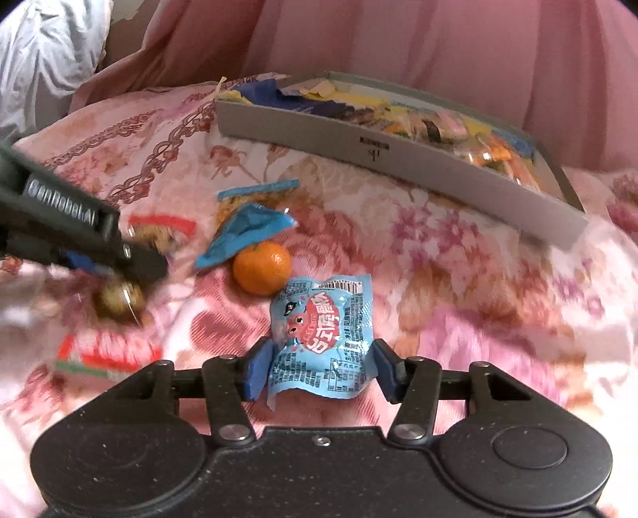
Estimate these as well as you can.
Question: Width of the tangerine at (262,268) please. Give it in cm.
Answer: approx. 4 cm

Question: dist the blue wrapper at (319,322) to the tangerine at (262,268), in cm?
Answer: approx. 6 cm

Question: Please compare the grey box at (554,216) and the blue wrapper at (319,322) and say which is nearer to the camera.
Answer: the blue wrapper

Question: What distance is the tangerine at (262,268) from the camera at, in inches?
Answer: approx. 7 in

